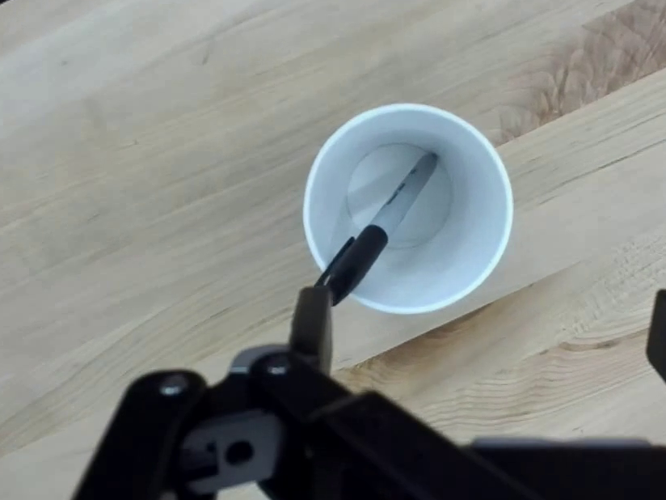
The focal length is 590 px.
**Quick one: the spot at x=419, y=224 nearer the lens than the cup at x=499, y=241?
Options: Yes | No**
No

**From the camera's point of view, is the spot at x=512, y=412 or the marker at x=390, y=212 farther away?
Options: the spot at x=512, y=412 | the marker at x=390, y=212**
the spot at x=512, y=412

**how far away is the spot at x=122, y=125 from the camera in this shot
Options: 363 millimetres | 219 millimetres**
363 millimetres

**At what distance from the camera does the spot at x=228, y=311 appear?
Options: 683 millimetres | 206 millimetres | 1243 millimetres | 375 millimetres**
375 millimetres

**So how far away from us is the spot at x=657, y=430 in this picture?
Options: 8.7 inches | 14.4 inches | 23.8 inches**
14.4 inches

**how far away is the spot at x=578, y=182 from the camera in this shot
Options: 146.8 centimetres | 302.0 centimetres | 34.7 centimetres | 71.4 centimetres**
34.7 centimetres

